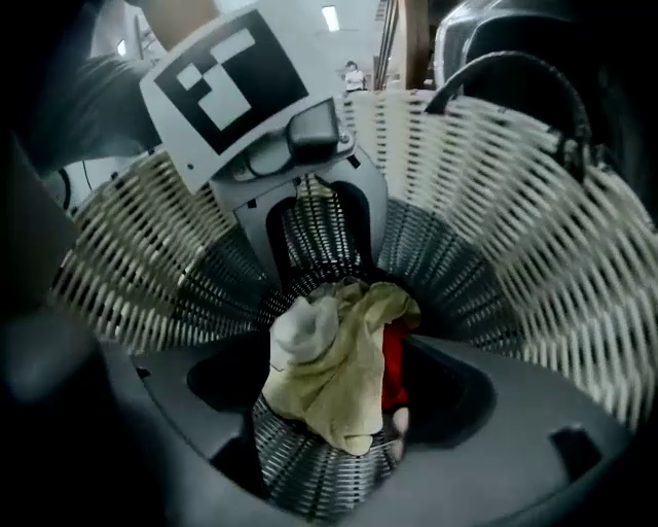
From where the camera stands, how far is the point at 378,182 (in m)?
0.121

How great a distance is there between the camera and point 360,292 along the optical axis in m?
0.337

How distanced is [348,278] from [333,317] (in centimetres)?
12.3

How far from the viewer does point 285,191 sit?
0.379ft

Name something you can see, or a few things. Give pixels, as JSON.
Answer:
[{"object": "red garment", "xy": [392, 365]}]

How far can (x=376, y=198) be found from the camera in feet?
0.411

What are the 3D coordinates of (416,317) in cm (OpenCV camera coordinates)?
(17.3, 12.4, 29.4)

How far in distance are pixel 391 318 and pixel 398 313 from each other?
19 millimetres

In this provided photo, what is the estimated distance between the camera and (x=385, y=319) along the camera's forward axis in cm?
28.1

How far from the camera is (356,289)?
0.339m

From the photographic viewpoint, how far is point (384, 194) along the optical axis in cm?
12.4

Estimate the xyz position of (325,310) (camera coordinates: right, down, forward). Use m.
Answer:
(-0.017, 0.098, 0.284)

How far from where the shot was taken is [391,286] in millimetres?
312
